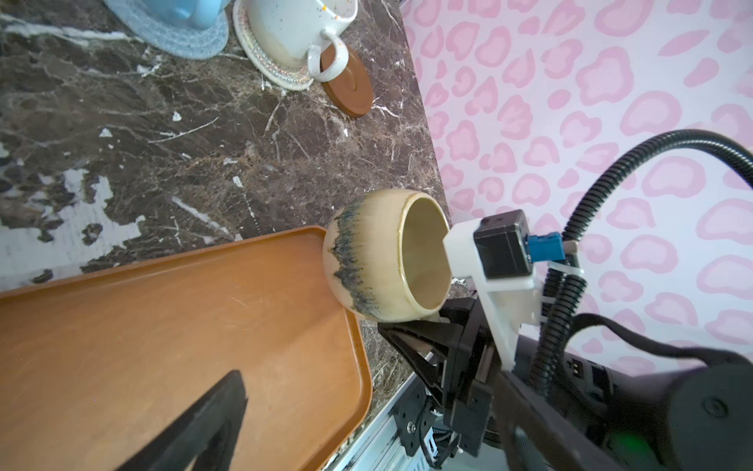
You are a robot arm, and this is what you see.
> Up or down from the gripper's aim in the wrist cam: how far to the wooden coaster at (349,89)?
Up by 93 mm.
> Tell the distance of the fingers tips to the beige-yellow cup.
About 80 mm.
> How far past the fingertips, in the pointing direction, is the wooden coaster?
About 393 mm.
